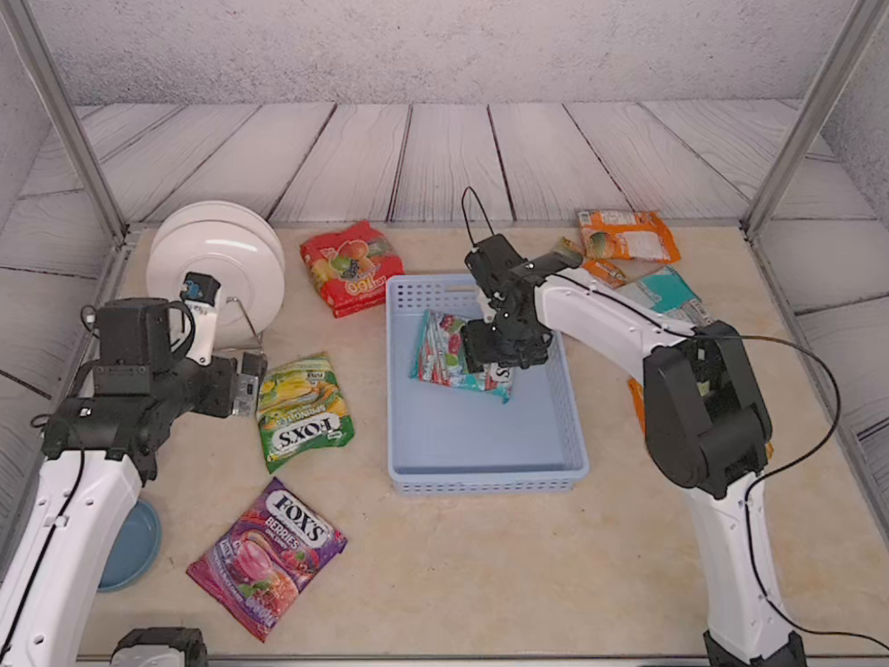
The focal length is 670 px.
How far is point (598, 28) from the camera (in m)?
0.982
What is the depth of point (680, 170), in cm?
118.2
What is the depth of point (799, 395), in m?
1.022
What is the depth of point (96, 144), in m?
1.137
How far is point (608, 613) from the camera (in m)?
0.814
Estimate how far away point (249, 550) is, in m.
0.835
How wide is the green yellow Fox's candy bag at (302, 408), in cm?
12.9
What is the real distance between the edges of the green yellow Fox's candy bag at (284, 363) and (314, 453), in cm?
14.5
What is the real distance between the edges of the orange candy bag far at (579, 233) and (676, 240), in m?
0.170
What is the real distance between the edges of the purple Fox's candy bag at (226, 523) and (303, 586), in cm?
12.6
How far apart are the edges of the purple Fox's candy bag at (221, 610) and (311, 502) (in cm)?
16.0
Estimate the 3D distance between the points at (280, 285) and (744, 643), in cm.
69.8
